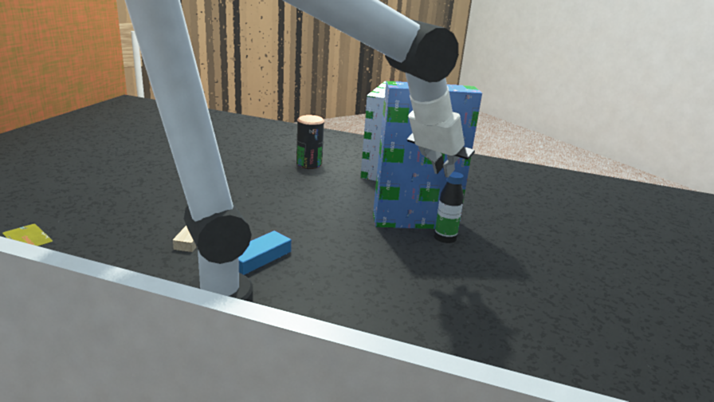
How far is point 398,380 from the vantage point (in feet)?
1.341

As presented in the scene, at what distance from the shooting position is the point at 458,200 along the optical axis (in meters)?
1.005

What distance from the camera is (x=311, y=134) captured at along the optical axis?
4.239 feet

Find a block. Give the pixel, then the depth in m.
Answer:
[264, 251], 0.913 m

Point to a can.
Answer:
(310, 142)

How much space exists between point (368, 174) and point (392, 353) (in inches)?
35.76

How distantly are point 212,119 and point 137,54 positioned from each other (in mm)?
958

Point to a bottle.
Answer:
[449, 209]

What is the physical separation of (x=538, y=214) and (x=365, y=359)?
34.84 inches

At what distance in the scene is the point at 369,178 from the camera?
1299mm

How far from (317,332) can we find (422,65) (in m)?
0.437

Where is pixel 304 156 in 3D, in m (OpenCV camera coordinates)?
(-0.132, -0.110, 1.319)

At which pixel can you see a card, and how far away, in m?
[29, 235], 0.953 m

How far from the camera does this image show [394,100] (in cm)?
96.9

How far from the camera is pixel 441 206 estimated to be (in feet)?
3.352

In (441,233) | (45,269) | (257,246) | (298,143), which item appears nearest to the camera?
(45,269)

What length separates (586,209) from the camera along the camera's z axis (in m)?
1.237

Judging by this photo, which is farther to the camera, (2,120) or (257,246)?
(2,120)

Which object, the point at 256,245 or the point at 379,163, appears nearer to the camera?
the point at 256,245

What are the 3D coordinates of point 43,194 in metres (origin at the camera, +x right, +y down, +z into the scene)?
(-0.653, -0.014, 1.105)

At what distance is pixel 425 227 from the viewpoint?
42.86 inches
